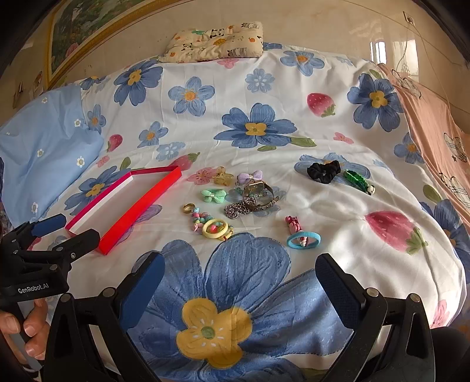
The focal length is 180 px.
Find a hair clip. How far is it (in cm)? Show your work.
Position in the image: (216, 195)
Opposite edges: (204, 196), (225, 196)
Size in pixels = 225 − 204 = 21 px
True size ≈ 3.9 cm
Distance from the camera = focal length × true size / size in pixels = 180 × 3.9 / 21 = 33.4 cm
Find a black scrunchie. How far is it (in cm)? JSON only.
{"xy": [323, 173], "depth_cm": 33.6}
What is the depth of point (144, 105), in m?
0.615
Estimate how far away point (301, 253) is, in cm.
20.5
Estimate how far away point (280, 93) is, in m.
0.587
